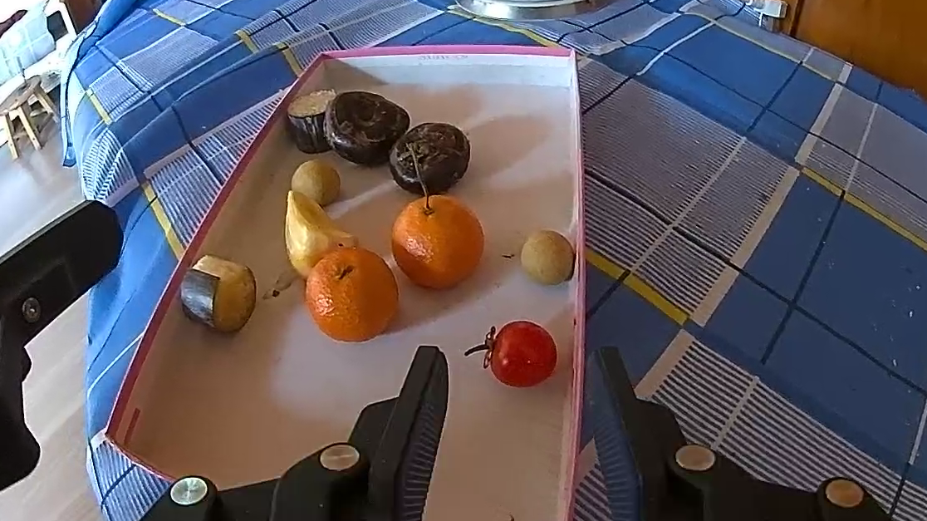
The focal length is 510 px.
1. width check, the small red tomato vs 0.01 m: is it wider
yes
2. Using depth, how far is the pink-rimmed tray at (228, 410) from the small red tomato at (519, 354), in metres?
0.132 m
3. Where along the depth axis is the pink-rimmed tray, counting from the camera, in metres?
0.188 m
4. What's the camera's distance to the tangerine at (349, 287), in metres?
0.194 m
